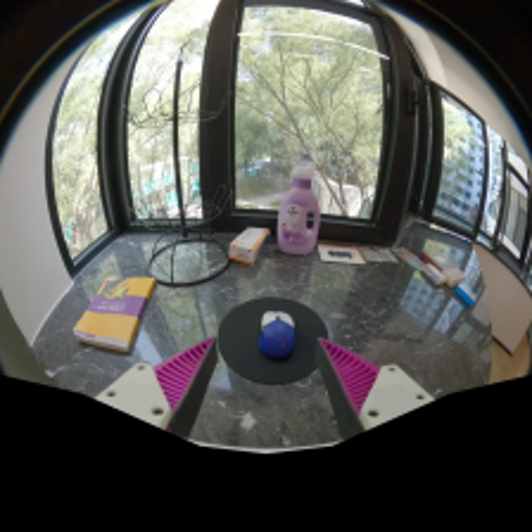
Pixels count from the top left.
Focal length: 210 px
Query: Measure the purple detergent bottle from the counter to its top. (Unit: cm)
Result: 25.9cm.
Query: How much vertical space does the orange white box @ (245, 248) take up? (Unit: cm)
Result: 5.6cm.
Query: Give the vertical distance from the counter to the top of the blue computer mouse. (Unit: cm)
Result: 5.3cm.
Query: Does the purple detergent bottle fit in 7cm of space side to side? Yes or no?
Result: No.
